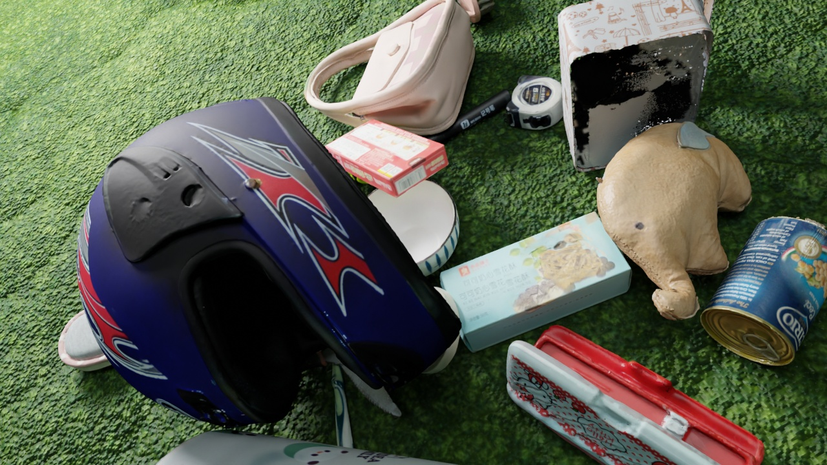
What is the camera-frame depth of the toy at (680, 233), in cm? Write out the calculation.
Edge pixels: (634, 138), (722, 272)
Actual size across the line of sight ~ 15.1 cm
Apparent size = sqrt((722 - 634)**2 + (272 - 138)**2) = 160 px
Focal length ~ 590 px
Distance from the camera = focal length * actual size / apparent size = 590 * 15.1 / 160 = 55.7 cm
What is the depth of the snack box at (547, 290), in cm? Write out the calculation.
Edge pixels: (460, 319), (623, 254)
Actual size across the line of sight ~ 17.5 cm
Apparent size = sqrt((623 - 460)**2 + (319 - 254)**2) = 175 px
Distance from the camera = focal length * actual size / apparent size = 590 * 17.5 / 175 = 59.0 cm
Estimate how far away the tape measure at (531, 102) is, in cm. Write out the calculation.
Edge pixels: (506, 106), (562, 106)
Actual size across the line of sight ~ 6.9 cm
Apparent size = 562 - 506 = 56 px
Distance from the camera = focal length * actual size / apparent size = 590 * 6.9 / 56 = 72.7 cm
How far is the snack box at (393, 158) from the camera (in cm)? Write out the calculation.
Edge pixels: (325, 146), (447, 164)
Actual size across the line of sight ~ 14.2 cm
Apparent size = sqrt((447 - 325)**2 + (164 - 146)**2) = 123 px
Distance from the camera = focal length * actual size / apparent size = 590 * 14.2 / 123 = 68.1 cm
